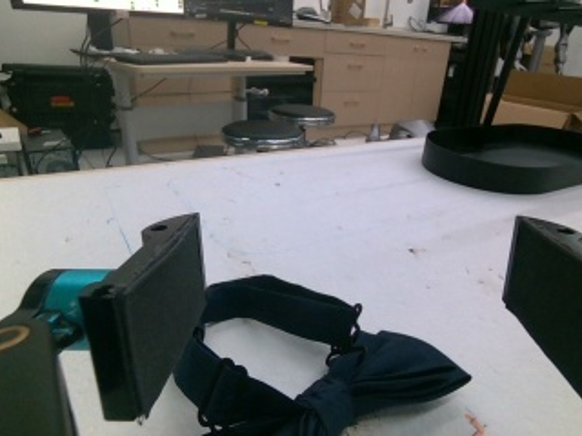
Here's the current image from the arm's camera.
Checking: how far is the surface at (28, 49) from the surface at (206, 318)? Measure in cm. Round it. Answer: I'd say 313 centimeters.
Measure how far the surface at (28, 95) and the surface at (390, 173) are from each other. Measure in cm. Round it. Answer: 250 centimeters
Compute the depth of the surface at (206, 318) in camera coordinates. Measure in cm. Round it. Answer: The depth is 20 centimeters.
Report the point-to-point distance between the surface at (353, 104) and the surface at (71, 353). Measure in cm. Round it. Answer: I'd say 323 centimeters.
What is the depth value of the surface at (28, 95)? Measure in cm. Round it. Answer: Its depth is about 228 centimeters.
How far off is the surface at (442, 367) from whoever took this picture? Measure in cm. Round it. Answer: Maybe 15 centimeters.
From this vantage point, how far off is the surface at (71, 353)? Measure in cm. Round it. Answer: It's 18 centimeters away.
